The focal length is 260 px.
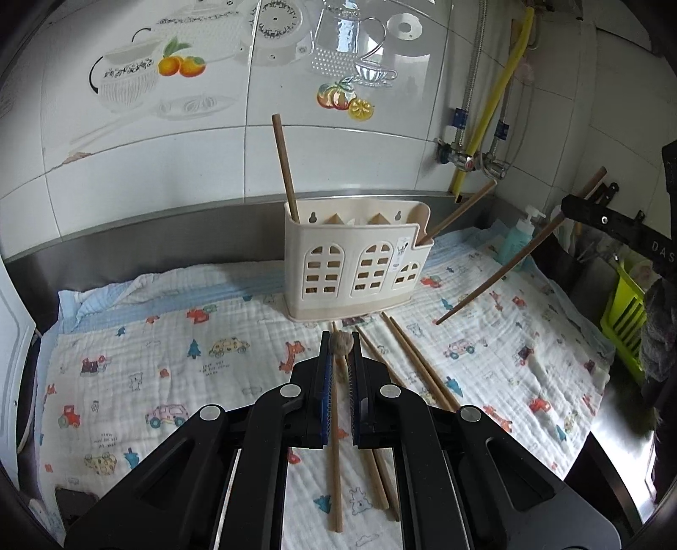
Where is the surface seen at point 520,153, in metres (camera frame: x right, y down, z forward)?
(0.482, -0.322, 0.525)

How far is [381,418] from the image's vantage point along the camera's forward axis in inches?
2.63

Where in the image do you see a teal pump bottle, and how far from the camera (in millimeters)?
(518, 236), 499 millimeters

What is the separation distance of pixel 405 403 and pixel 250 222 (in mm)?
348

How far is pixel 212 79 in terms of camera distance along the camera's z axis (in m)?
0.232

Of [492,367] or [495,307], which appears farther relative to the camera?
[495,307]

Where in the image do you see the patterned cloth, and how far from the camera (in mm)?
(169,338), 270 mm

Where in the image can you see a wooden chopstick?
(342, 344)

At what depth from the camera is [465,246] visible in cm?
58.3

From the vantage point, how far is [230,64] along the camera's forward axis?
230 millimetres

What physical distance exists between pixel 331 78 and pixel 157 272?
1.269ft

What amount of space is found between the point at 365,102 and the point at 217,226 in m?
0.294

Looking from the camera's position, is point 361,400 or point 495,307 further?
point 495,307

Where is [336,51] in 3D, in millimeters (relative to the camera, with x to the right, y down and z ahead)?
(-7, -318, 274)

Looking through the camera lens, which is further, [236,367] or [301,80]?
[301,80]

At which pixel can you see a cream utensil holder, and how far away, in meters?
(355, 262), 0.298 meters

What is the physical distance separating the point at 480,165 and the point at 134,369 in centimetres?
73.0

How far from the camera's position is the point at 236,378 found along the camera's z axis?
25.3 centimetres

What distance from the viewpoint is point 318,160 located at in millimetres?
378

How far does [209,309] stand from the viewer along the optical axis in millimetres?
322

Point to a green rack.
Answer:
(626,313)

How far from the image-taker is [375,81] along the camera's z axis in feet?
1.074
